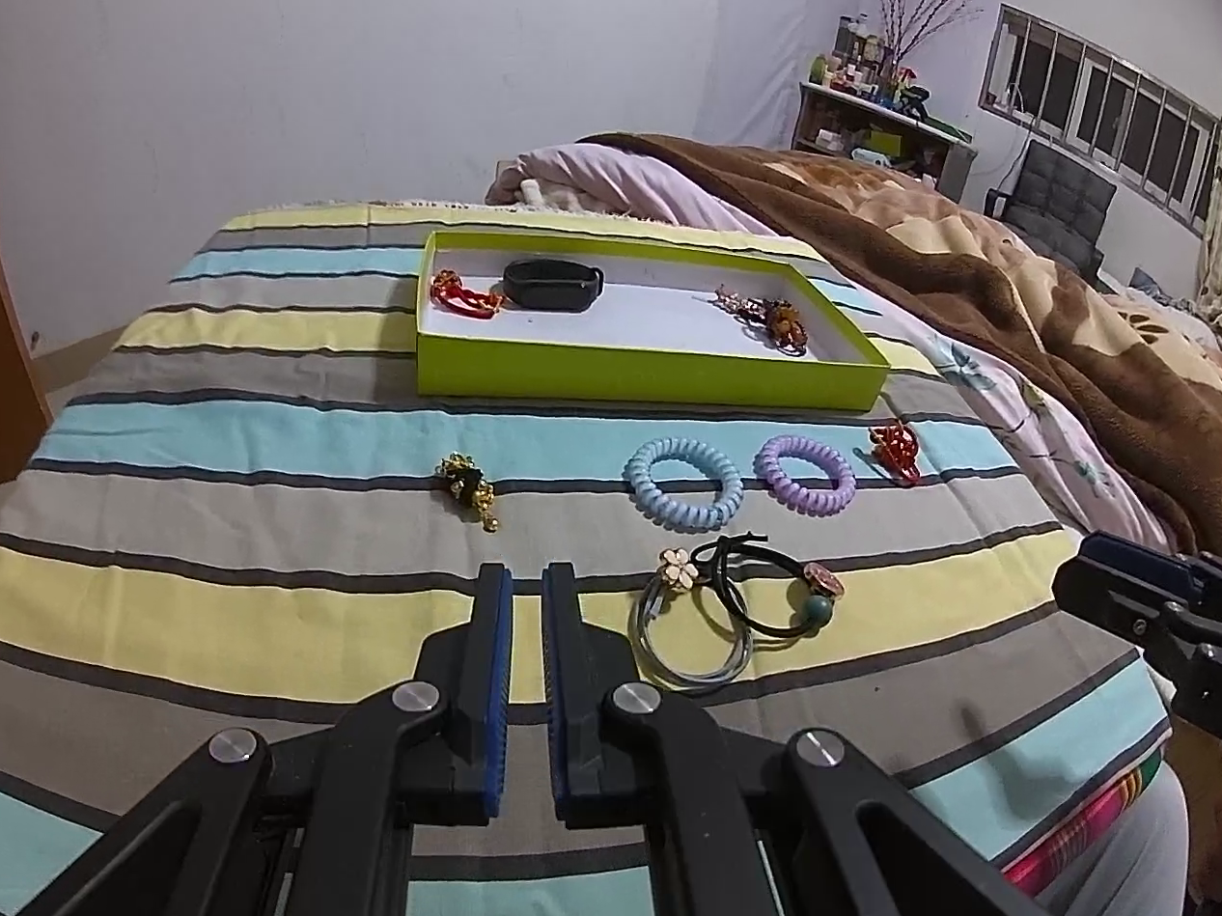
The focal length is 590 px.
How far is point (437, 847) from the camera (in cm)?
13.3
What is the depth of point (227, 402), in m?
0.27
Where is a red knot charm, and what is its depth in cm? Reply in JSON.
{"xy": [895, 449], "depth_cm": 29.2}
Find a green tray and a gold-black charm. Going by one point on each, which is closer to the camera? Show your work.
Green tray: pixel (637, 379), depth ≈ 29.9 cm
Gold-black charm: pixel (470, 490), depth ≈ 24.0 cm
Depths: 24.0 < 29.9
Answer: gold-black charm
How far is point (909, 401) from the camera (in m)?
0.34
